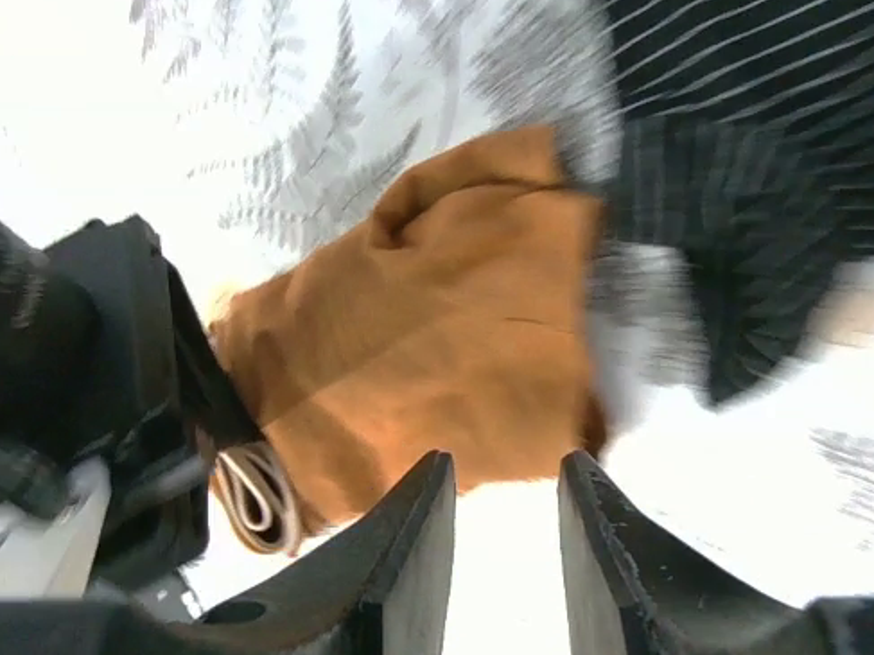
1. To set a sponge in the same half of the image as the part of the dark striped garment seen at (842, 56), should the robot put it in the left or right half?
Right.
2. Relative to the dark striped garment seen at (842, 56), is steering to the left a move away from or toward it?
Away from.
